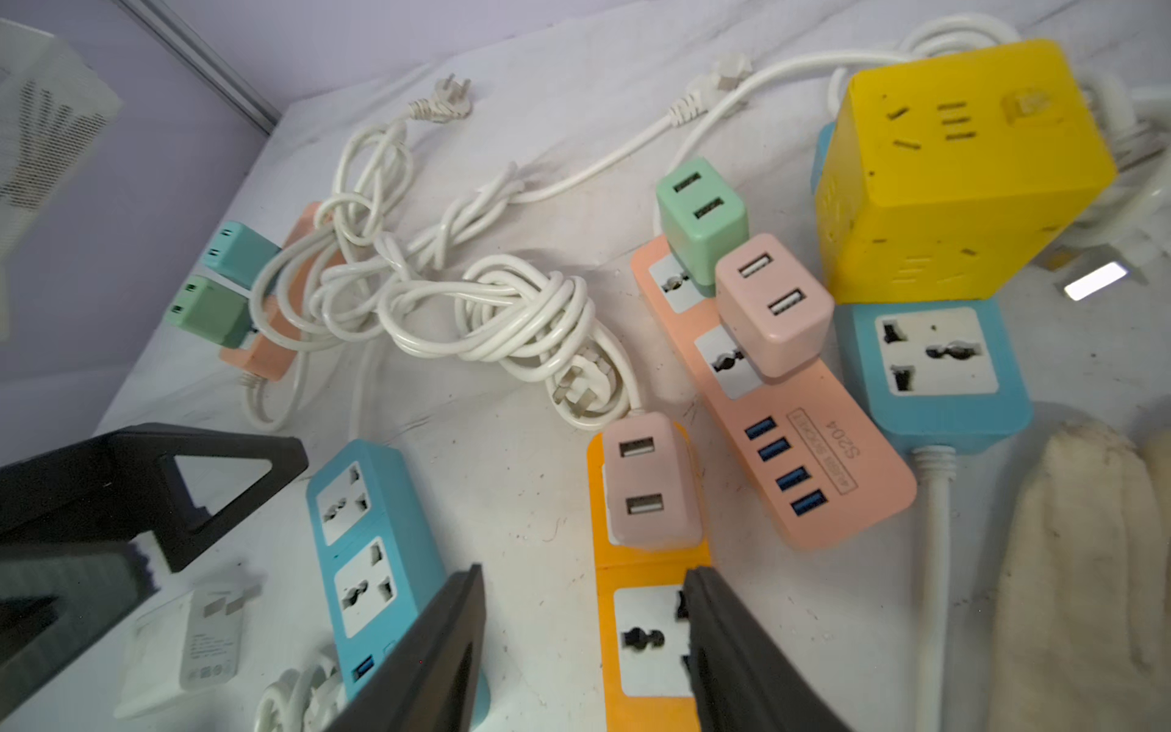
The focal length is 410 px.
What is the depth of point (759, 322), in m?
0.146
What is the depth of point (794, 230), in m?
0.239
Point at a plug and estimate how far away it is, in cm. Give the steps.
Pixel: (774, 303)
Opposite edges: (734, 250), (813, 359)
Size in pixels = √((813 − 734)² + (359 − 250)²) = 135 px
Real size ≈ 5.0 cm
Distance = focal length × real size / size in pixels = 410 × 5.0 / 135 = 15.2 cm
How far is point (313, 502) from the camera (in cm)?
25.0
